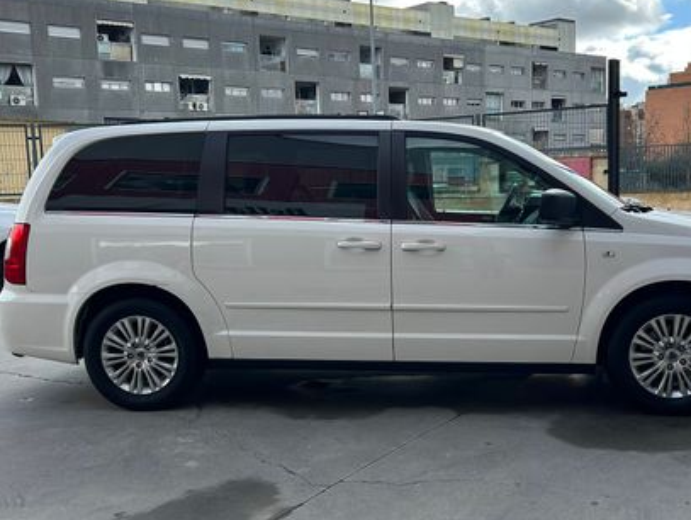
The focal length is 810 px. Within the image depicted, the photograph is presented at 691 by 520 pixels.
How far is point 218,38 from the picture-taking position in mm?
67411

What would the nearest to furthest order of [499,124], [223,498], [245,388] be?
[223,498]
[245,388]
[499,124]

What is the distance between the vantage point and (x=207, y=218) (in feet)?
17.5

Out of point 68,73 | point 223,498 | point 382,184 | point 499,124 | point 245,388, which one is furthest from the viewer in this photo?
point 68,73

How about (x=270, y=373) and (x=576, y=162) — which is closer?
(x=270, y=373)

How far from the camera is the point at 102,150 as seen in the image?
561cm

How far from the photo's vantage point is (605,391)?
5.62m

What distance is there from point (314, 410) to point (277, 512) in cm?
167

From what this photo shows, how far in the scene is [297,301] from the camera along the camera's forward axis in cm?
524

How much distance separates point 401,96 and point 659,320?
251 ft

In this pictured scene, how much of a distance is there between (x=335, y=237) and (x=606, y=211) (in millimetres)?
1715

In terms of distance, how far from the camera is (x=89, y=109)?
6168 cm

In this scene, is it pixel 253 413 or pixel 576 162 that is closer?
pixel 253 413

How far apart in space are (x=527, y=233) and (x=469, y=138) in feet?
2.42

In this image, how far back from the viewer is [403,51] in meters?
78.5

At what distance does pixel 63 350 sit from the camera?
18.3 ft

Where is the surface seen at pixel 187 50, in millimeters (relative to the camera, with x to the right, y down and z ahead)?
(-12392, -16563, 65792)

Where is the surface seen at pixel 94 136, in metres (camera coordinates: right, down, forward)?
(-1.69, -0.83, 5.65)

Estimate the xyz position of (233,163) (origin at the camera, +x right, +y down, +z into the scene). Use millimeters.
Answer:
(-728, -626, 5397)

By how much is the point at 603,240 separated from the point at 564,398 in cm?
124

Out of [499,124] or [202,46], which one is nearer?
[499,124]

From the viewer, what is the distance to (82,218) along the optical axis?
18.0ft

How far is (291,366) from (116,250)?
136cm
